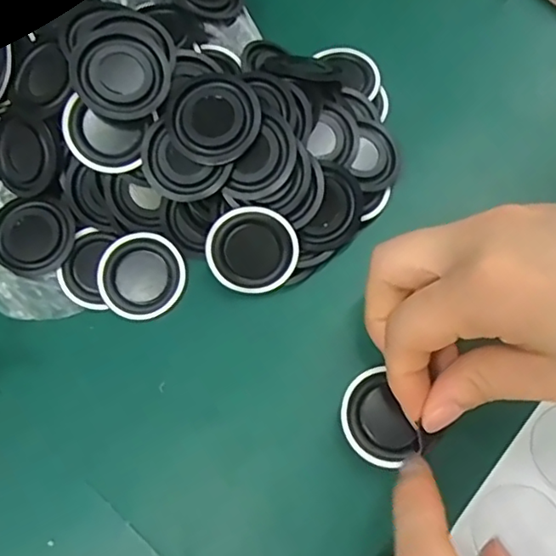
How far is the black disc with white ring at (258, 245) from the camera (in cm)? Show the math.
Edge pixels: (204, 250), (299, 250)
Physical size ≈ 4.1 cm
Size in pixels = 299 - 204 = 95 px
Focal length ≈ 590 px
Distance from the camera = focal length × physical size / size in pixels = 590 × 4.1 / 95 = 25.5 cm
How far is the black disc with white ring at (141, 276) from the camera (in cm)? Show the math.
Edge pixels: (96, 276), (187, 276)
Physical size ≈ 4.1 cm
Size in pixels = 187 - 96 = 91 px
Distance from the camera = focal length × physical size / size in pixels = 590 × 4.1 / 91 = 26.6 cm
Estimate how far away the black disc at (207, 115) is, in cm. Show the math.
Edge pixels: (165, 120), (261, 120)
Physical size ≈ 4.0 cm
Size in pixels = 261 - 165 = 96 px
Distance from the camera = focal length × physical size / size in pixels = 590 × 4.0 / 96 = 24.6 cm
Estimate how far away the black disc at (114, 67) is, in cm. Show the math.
Edge pixels: (69, 72), (172, 72)
Physical size ≈ 4.3 cm
Size in pixels = 172 - 69 = 103 px
Distance from the camera = focal length × physical size / size in pixels = 590 × 4.3 / 103 = 24.6 cm
